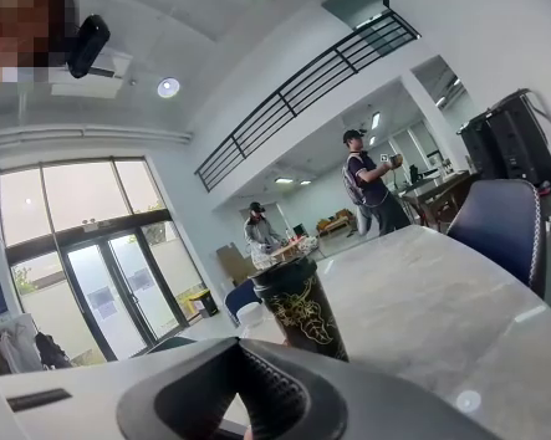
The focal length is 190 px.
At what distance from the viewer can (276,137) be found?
402.1cm

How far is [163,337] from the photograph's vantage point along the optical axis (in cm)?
280.2

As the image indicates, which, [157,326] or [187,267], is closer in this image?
[157,326]

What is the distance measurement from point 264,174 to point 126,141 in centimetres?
362.5

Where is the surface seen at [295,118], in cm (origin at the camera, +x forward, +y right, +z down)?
(377.5, 44.7, -207.9)

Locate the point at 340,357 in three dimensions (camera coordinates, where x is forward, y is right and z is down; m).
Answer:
(0.218, 0.097, 0.184)

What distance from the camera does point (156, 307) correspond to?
2991 millimetres

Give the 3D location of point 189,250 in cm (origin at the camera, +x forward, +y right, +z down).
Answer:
(415.5, -204.2, 70.0)

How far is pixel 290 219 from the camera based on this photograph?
870.7 cm

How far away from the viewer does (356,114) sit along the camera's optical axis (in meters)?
3.87

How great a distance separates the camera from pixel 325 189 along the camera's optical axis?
8.09 metres

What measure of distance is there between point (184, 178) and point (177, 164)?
0.48m

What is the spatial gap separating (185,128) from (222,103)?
1497mm

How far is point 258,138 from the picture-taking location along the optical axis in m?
4.32

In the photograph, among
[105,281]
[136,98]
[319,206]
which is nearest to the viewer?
[105,281]

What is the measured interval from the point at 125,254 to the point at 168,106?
4222 mm

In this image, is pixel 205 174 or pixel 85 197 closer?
pixel 85 197

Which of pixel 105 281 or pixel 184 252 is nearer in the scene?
pixel 105 281

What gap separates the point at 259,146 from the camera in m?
4.23

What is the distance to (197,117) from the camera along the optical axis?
4.91 m

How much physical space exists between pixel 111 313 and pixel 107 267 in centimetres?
86.3

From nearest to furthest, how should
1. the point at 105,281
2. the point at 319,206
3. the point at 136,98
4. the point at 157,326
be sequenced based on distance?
the point at 105,281 < the point at 157,326 < the point at 136,98 < the point at 319,206

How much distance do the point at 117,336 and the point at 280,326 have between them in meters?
3.76
